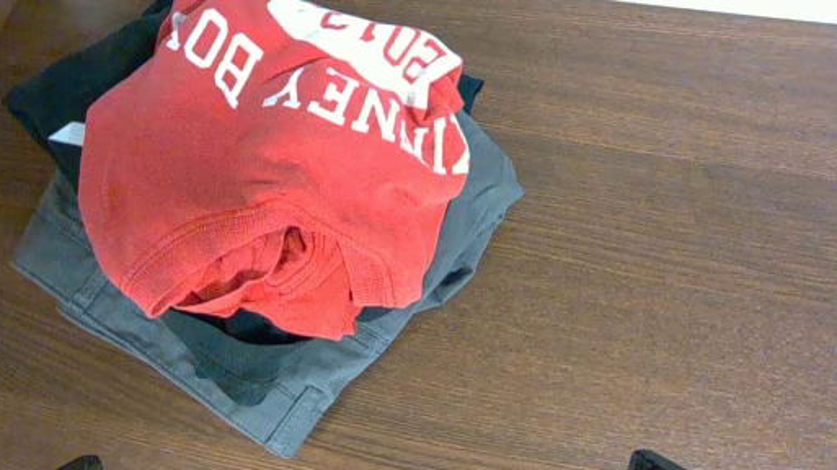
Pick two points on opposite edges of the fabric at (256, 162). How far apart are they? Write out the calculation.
True size ~ 20.8 cm
Edges: (85, 142), (461, 186)
Size in the image = sqrt((461 - 85)**2 + (186 - 142)**2) = 379 px
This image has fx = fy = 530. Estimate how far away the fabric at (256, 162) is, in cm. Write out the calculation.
Depth = focal length * true size / size in the image = 530 * 20.8 / 379 = 29.1 cm
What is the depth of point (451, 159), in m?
0.310
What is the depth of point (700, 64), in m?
0.430
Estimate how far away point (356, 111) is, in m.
0.290
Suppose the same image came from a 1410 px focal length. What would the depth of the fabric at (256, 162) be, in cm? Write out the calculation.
Depth = focal length * true size / size in the image = 1410 * 20.8 / 379 = 77.4 cm
